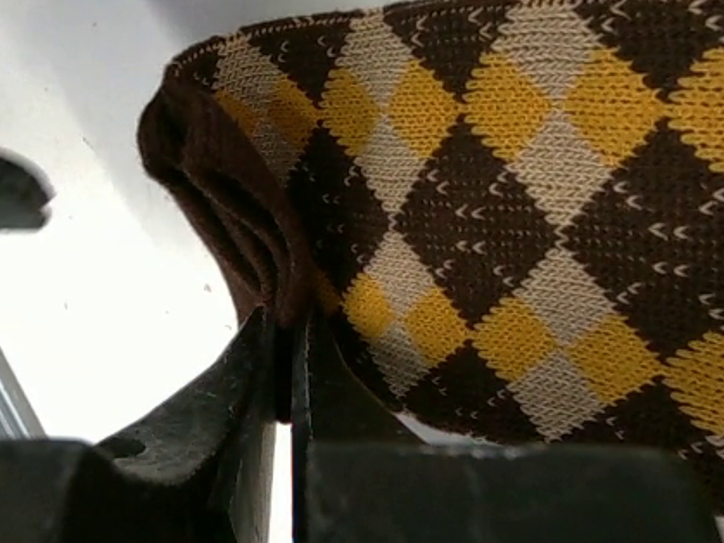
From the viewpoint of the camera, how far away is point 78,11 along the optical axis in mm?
166

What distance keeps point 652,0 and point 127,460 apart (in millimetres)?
80

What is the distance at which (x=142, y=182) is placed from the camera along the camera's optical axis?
177 mm

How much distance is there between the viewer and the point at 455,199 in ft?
0.363

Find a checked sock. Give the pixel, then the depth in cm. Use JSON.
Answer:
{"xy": [577, 172], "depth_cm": 9.8}

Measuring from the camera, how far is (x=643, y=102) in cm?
8.9

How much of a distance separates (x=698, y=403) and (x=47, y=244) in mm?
197

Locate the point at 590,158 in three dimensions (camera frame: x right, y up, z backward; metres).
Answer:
(0.032, 0.016, -0.096)

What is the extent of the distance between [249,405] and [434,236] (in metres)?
0.044

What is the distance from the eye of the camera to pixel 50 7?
0.564ft

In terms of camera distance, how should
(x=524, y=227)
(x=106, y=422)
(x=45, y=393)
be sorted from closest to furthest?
(x=524, y=227)
(x=106, y=422)
(x=45, y=393)

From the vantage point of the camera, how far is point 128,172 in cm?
17.8

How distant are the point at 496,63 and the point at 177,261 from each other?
0.111 metres

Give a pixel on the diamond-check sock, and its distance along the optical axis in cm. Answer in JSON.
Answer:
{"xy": [526, 154], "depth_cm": 10.1}

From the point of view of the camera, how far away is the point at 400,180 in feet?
0.377

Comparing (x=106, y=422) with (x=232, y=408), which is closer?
(x=232, y=408)

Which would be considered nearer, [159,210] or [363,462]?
[363,462]

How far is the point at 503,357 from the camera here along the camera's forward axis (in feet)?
0.381

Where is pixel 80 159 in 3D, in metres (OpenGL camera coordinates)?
(-0.082, 0.032, -0.190)
